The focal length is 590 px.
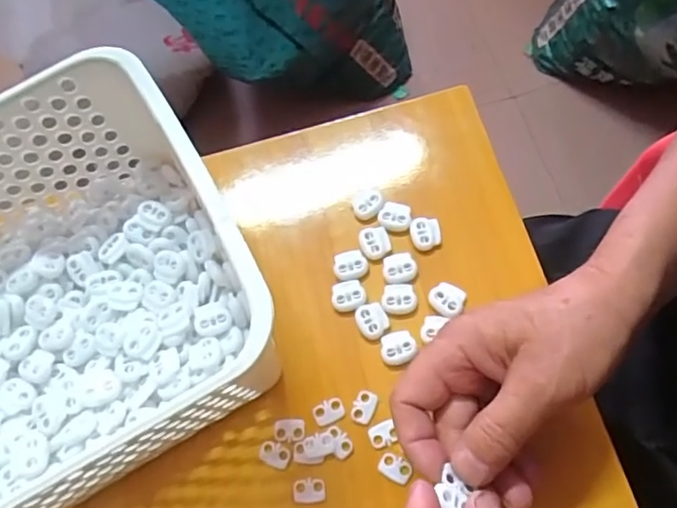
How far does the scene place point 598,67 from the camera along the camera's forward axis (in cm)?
92.6

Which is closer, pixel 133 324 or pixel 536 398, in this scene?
pixel 536 398

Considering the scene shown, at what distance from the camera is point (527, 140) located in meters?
1.078

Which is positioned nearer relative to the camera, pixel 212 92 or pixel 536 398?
pixel 536 398

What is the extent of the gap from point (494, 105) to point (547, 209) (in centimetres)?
28.5

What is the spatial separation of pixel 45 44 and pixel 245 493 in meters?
0.807

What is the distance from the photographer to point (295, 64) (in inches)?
34.04

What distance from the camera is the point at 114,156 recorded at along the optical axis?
38.7 cm

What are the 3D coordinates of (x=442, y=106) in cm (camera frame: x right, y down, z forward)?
(7.2, -10.2, 40.6)

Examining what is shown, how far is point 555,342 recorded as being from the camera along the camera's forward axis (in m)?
0.269

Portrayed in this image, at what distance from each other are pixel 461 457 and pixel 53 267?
270 millimetres

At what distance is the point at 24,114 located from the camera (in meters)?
0.334

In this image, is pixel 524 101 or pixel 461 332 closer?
pixel 461 332

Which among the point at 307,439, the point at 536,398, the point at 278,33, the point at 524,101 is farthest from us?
the point at 524,101

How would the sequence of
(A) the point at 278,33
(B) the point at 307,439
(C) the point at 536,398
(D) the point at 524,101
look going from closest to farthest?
1. (C) the point at 536,398
2. (B) the point at 307,439
3. (A) the point at 278,33
4. (D) the point at 524,101

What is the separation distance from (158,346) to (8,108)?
0.512 feet

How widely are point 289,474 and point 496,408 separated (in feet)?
0.441

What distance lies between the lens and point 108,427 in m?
0.329

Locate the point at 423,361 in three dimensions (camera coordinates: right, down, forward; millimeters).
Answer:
(42, 54, 291)

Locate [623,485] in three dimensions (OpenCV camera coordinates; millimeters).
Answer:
(155, 125, 315)

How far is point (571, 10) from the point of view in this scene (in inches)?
36.52

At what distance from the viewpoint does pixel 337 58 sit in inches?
35.91

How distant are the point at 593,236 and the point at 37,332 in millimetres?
401
